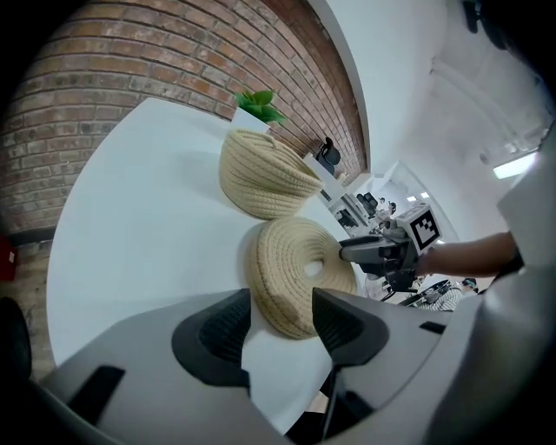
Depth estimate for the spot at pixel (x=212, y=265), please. About 4.3 inches.
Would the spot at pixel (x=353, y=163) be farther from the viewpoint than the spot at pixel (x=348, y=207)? Yes.
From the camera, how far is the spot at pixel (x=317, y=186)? About 8.1 inches.
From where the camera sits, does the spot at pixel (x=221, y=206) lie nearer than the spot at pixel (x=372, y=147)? Yes.
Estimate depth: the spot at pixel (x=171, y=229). About 4.1 inches.
